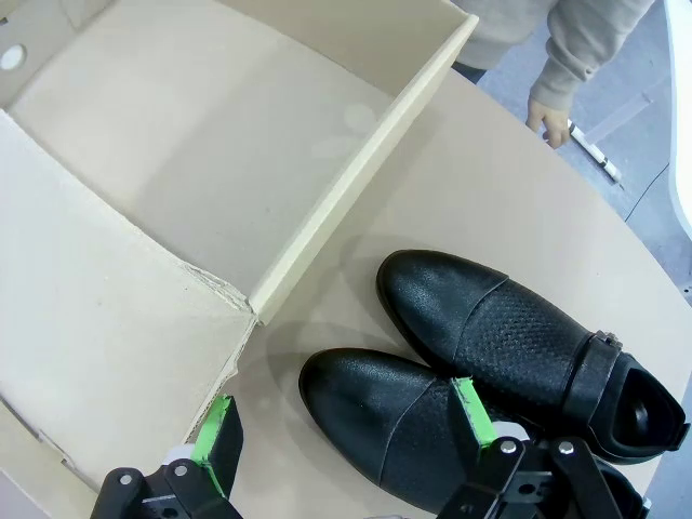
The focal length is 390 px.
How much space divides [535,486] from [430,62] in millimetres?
187

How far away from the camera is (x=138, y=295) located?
0.246m

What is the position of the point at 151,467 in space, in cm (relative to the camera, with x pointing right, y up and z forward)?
(-13.4, -13.7, 22.6)

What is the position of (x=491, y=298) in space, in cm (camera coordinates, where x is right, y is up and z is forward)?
(9.5, -1.8, 24.1)

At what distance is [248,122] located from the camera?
28.1 centimetres

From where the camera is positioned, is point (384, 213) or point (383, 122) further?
point (384, 213)

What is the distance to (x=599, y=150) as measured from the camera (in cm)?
141.7

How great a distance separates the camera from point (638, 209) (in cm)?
145.6

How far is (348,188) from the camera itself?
0.539 feet

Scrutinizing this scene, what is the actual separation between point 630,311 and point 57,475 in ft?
1.703

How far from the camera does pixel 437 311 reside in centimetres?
23.7

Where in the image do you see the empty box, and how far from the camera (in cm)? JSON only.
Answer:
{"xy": [363, 163], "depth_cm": 15.9}

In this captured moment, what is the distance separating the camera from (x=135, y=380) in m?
0.236

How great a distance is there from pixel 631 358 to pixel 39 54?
1.749ft

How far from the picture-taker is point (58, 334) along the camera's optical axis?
0.230 meters

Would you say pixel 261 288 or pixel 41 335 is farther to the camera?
pixel 41 335

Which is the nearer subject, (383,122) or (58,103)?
(383,122)

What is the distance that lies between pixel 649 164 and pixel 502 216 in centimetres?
196.6
